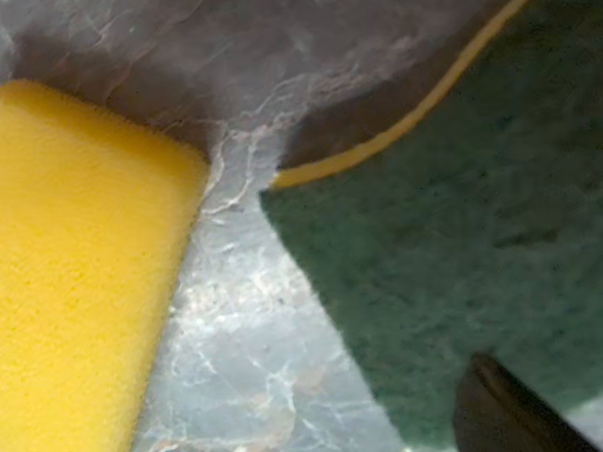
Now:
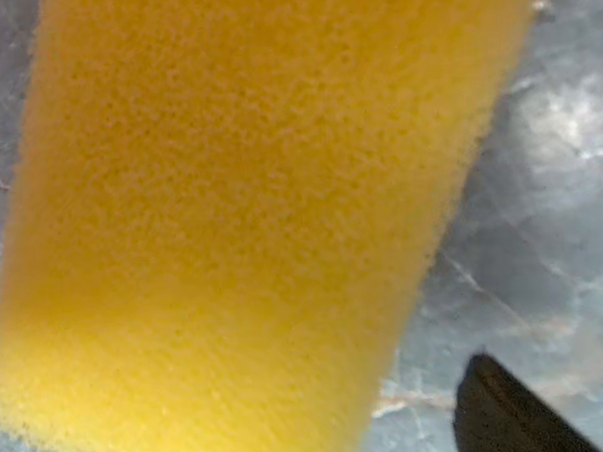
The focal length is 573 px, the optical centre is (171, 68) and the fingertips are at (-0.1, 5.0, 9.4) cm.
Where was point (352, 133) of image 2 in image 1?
[102, 276]
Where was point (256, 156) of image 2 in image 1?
[56, 286]
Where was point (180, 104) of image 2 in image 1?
[17, 255]
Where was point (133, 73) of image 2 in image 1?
out of view
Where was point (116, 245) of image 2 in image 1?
out of view
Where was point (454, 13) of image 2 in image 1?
[156, 217]
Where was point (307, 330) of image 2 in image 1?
[82, 385]
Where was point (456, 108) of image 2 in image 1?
[150, 266]
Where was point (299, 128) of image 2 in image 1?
[77, 272]
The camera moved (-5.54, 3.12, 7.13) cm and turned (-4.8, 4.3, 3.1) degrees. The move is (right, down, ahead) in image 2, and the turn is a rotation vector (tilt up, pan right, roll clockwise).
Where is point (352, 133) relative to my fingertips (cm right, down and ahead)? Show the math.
In image 1: (102, 276)
Lens distortion: small
With the camera's turn undone = (102, 276) rotated by (4.8, -4.3, -3.1) degrees = (70, 230)
Parallax in x = 70 - 352 = -282 px
Pixels from centre = 70 - 171 = -101 px
Depth = (focal length * move right - pixels from centre * move ahead) / parallax = (573 * (-5.54) - (-101) * 7.13) / (-282) = (-3174.42 - (-720.13)) / (-282) = -2454.29 / (-282) = 8.7 cm
Right of the camera = (x - centre x) * depth / focal length = (352 - 171) * 8.7 / 573 = 2.7 cm
Down from the camera = (y - centre y) * depth / focal length = (133 - 68) * 8.7 / 573 = 1.0 cm
Offset = (right, down, depth) - fingertips = (2.7, 1.0, 8.7) - (-0.1, 5.0, 9.4) = (2.8, -4.0, -0.7) cm
Between the fingers? no
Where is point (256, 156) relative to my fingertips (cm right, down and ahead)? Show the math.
In image 1: (56, 286)
Lens distortion: small
With the camera's turn undone = (56, 286) rotated by (4.8, -4.3, -3.1) degrees = (25, 243)
Parallax in x = 25 - 256 = -231 px
Pixels from centre = 25 - 171 = -146 px
Depth = (focal length * move right - pixels from centre * move ahead) / parallax = (573 * (-5.54) - (-146) * 7.13) / (-231) = (-3174.42 - (-1040.98)) / (-231) = -2133.44 / (-231) = 9.2 cm
Right of the camera = (x - centre x) * depth / focal length = (256 - 171) * 9.2 / 573 = 1.4 cm
Down from the camera = (y - centre y) * depth / focal length = (156 - 68) * 9.2 / 573 = 1.4 cm
Offset = (right, down, depth) - fingertips = (1.4, 1.4, 9.2) - (-0.1, 5.0, 9.4) = (1.5, -3.6, -0.2) cm
Between the fingers? no
